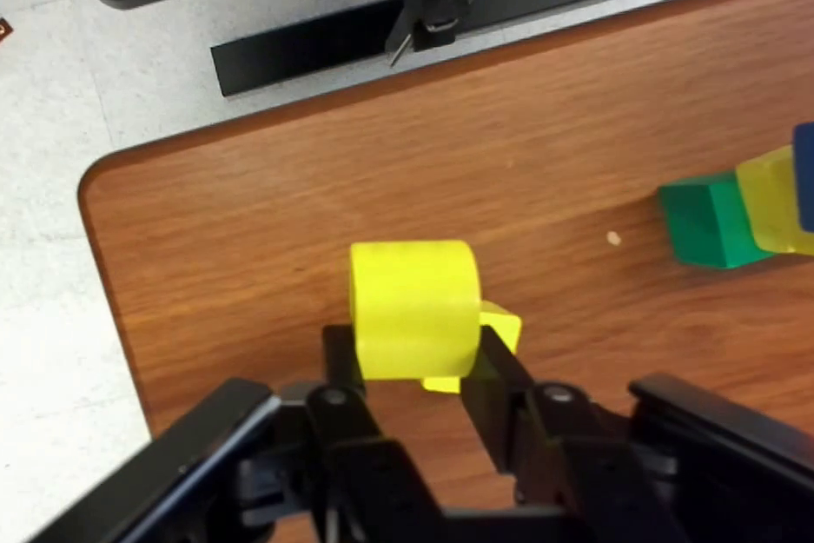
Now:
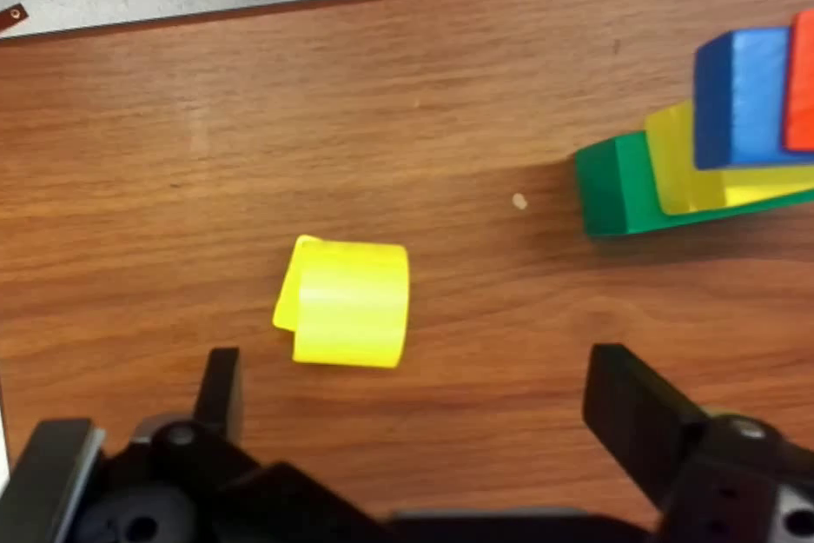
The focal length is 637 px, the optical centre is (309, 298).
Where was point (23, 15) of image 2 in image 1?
[7, 29]
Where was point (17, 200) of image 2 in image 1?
[158, 302]
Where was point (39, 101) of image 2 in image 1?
[164, 210]
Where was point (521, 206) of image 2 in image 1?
[615, 242]
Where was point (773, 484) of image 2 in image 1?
on the gripper
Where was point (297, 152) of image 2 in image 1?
[406, 223]
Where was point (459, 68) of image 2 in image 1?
[547, 126]
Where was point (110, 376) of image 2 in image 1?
hidden
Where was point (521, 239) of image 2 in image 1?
[618, 272]
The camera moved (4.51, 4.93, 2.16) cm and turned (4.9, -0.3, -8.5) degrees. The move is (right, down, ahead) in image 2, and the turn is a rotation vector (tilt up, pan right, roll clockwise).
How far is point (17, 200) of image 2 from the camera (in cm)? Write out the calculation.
In image 1: (158, 302)
Lens distortion: small
Corrected for the turn = (158, 302) rotated by (-4.9, 0.3, 8.5) degrees = (158, 334)
Disparity in x = 158 - 17 = 141 px
Pixels from centre = 158 - 309 = -151 px
Depth = (focal length * move right - pixels from centre * move ahead) / disparity = (637 * 4.51 - (-151) * 2.16) / 141 = (2872.87 - (-326.16)) / 141 = 3199.03 / 141 = 22.7 cm
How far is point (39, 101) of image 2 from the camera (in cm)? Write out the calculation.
In image 1: (164, 210)
Lens distortion: small
Corrected for the turn = (164, 210) rotated by (-4.9, 0.3, 8.5) degrees = (179, 245)
Disparity in y = 245 - 101 = 144 px
Pixels from centre = 245 - 298 = -53 px
Depth = (focal length * move down - pixels from centre * move ahead) / disparity = (637 * 4.93 - (-53) * 2.16) / 144 = (3140.41 - (-114.48)) / 144 = 3254.89 / 144 = 22.6 cm
